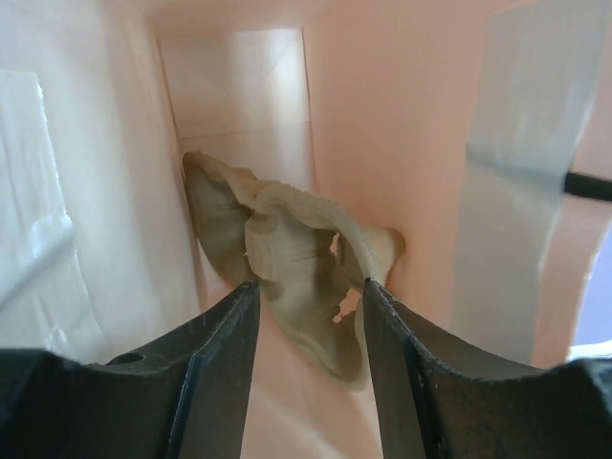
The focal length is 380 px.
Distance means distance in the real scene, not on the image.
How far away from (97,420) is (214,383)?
40 millimetres

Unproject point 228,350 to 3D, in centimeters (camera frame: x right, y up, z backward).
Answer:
(-2.2, -2.9, -9.5)

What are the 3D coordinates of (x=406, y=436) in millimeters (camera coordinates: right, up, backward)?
(20, -44, -81)

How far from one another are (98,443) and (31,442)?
0.47 inches

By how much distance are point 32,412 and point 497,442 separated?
0.053 meters

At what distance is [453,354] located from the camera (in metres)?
0.071

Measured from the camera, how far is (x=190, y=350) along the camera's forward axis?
0.243ft

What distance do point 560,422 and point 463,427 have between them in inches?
0.92

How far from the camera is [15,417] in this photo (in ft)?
0.107

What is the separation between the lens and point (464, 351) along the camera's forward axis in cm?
7.3

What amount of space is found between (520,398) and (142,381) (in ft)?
0.152

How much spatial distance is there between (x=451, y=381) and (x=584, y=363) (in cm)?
2.4

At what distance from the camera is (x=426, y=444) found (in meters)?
0.070

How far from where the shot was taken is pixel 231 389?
0.099m

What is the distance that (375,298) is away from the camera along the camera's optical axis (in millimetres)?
120

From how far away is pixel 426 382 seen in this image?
0.220 ft

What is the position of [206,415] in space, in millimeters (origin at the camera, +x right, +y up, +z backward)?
(-22, -37, -76)

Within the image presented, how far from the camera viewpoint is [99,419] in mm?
45

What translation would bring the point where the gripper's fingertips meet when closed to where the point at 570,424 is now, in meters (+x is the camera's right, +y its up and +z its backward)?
(0.026, 0.000, 0.114)
